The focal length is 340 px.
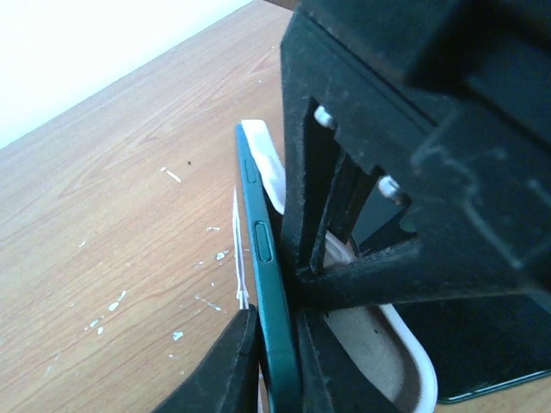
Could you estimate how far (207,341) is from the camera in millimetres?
191

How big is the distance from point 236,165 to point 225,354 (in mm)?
224

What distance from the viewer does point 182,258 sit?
0.235 meters

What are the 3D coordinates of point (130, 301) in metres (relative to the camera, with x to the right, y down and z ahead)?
(-0.096, 0.063, 0.225)

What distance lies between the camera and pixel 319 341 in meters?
0.071

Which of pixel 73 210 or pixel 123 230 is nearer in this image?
pixel 123 230

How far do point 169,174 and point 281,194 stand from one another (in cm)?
20.5

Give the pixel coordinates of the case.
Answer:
(379, 361)

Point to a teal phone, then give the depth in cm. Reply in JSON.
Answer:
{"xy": [263, 249], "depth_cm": 9.8}

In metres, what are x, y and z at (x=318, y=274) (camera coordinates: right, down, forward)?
(0.013, 0.019, 0.098)

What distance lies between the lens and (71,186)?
0.338m

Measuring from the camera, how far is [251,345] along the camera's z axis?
0.239 ft

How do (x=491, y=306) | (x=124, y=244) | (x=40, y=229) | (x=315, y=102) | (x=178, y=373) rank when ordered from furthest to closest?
(x=40, y=229), (x=124, y=244), (x=178, y=373), (x=491, y=306), (x=315, y=102)

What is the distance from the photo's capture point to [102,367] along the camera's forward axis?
0.201 m

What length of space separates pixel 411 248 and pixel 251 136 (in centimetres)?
10.2

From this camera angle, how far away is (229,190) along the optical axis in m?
0.263

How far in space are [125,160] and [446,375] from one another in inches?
12.57

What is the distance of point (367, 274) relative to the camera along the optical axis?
2.85 inches

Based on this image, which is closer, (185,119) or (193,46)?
(185,119)
